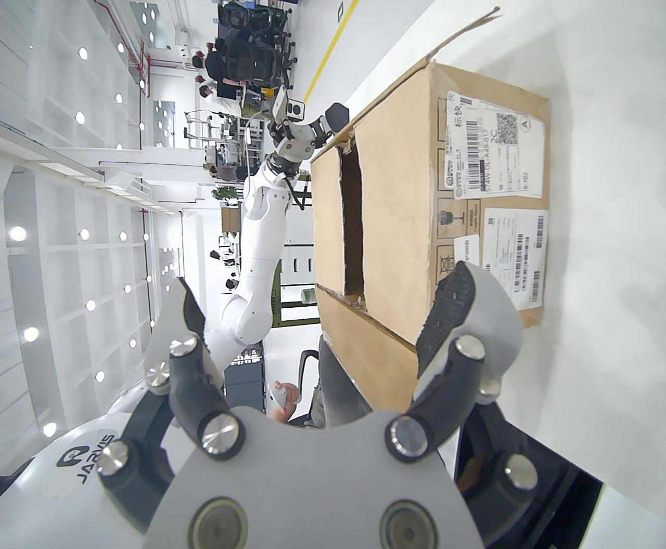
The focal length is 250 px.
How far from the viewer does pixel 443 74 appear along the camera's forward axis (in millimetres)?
184

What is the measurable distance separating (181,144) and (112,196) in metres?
2.055

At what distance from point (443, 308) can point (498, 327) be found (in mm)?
19

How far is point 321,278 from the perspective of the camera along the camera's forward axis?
1.510 ft

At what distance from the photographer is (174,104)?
594.8cm

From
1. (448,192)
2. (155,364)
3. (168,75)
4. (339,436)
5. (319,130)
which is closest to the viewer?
(339,436)

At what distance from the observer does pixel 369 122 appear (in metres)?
0.263

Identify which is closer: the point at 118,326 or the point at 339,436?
the point at 339,436

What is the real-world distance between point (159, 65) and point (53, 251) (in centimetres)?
498.7

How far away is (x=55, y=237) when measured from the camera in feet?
14.254

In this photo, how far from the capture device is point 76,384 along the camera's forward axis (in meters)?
4.469

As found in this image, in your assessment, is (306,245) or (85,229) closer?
(306,245)

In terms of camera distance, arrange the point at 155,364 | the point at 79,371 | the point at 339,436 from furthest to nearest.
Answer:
the point at 79,371, the point at 155,364, the point at 339,436

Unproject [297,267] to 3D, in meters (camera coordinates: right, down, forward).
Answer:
(-0.218, 0.026, 2.117)

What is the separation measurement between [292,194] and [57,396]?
6408 millimetres

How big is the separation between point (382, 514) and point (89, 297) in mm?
7069

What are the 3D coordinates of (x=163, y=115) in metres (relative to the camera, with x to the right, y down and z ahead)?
(-3.997, -3.750, 5.989)

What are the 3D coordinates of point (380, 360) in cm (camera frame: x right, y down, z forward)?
(6.6, 11.0, 28.2)

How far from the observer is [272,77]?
10.426 feet

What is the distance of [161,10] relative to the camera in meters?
4.557

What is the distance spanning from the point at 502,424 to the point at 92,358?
715.9cm

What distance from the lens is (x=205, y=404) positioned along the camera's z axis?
0.203 ft

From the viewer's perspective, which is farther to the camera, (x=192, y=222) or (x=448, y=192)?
(x=192, y=222)
